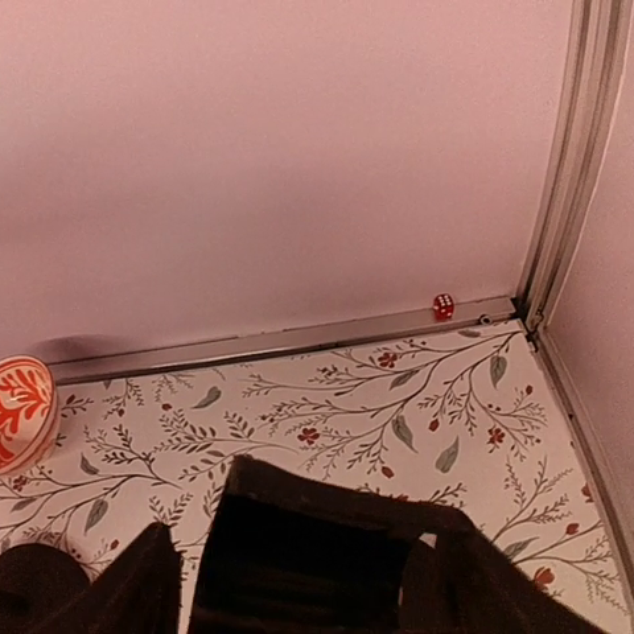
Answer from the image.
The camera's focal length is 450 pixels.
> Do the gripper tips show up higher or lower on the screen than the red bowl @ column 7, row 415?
lower
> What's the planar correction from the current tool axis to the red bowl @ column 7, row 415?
0.273 metres left, then 0.146 metres down
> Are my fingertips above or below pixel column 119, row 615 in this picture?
above
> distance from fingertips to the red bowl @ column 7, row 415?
about 0.378 metres
